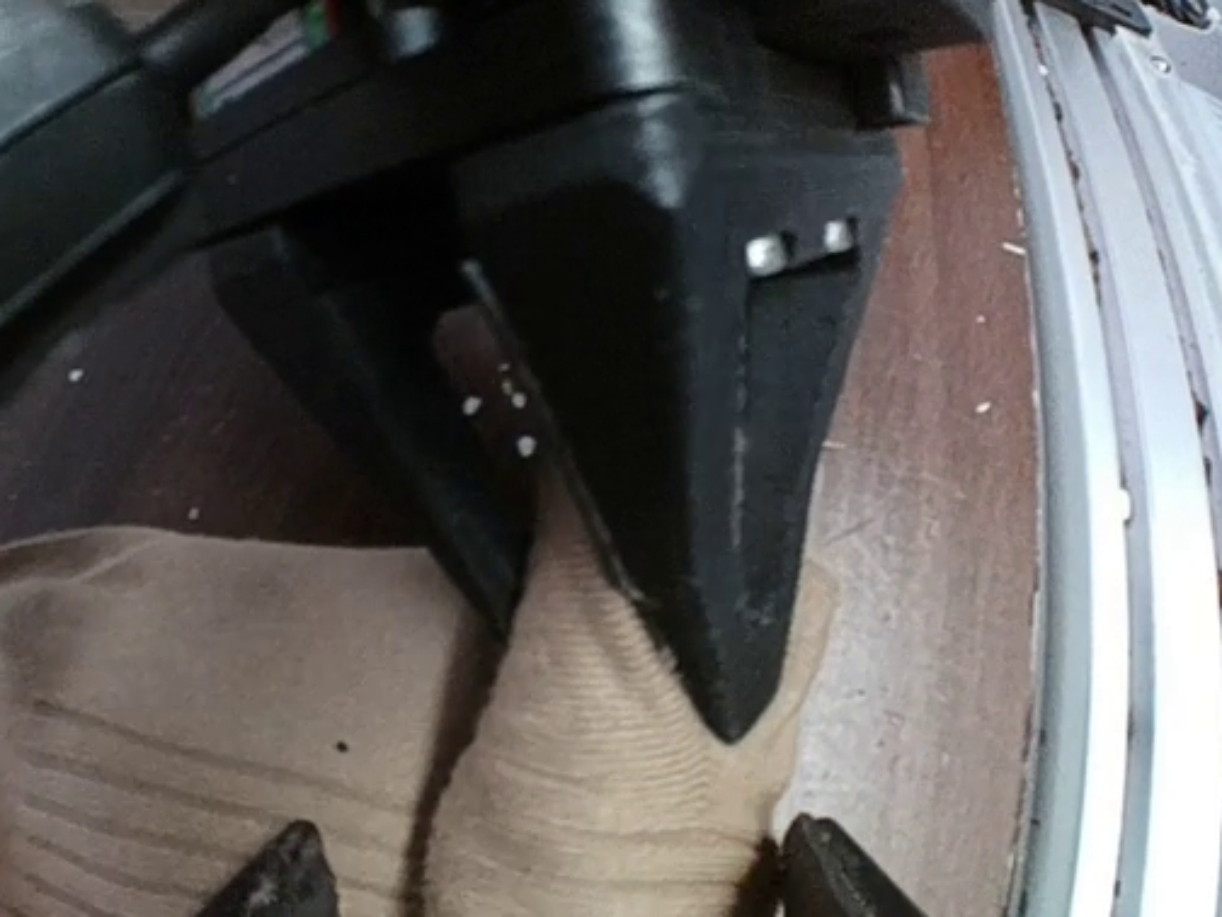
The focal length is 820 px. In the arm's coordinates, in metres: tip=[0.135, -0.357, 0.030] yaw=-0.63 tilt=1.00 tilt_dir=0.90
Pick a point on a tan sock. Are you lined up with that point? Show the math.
Tan sock: pixel (120, 741)
Where the gripper would land if lowered straight down: (560, 862)
Error right in the image ≈ -0.066 m
Error up in the image ≈ 0.012 m
Image right, in the arm's axes = (cos(yaw), sin(yaw)) = (cos(-0.63), sin(-0.63)) = (0.808, -0.589)
Image up, in the arm's axes = (-sin(yaw), cos(yaw)) = (0.589, 0.808)
Move = error right × image right + error up × image up = -0.066 × (0.808, -0.589) + 0.012 × (0.589, 0.808) = (-0.046, 0.049) m
New position = tip + move = (0.135, -0.357) + (-0.046, 0.049) = (0.089, -0.308) m
Distance to move = √((-0.046)² + 0.049²) = 0.067 m
Lined up (within 0.02 m)? 0.067 ≥ 0.02, so no
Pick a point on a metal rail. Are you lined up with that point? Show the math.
Metal rail: pixel (1135, 568)
Where the gripper would land if lowered straight down: (560, 862)
Error right in the image ≈ 0.122 m
Error up in the image ≈ 0.048 m
Image right, in the arm's axes = (cos(yaw), sin(yaw)) = (cos(-0.63), sin(-0.63)) = (0.808, -0.589)
Image up, in the arm's axes = (-sin(yaw), cos(yaw)) = (0.589, 0.808)
Move = error right × image right + error up × image up = 0.122 × (0.808, -0.589) + 0.048 × (0.589, 0.808) = (0.127, -0.033) m
New position = tip + move = (0.135, -0.357) + (0.127, -0.033) = (0.262, -0.390) m
Distance to move = √(0.127² + (-0.033)²) = 0.131 m
Lined up (within 0.02 m)? 0.131 ≥ 0.02, so no
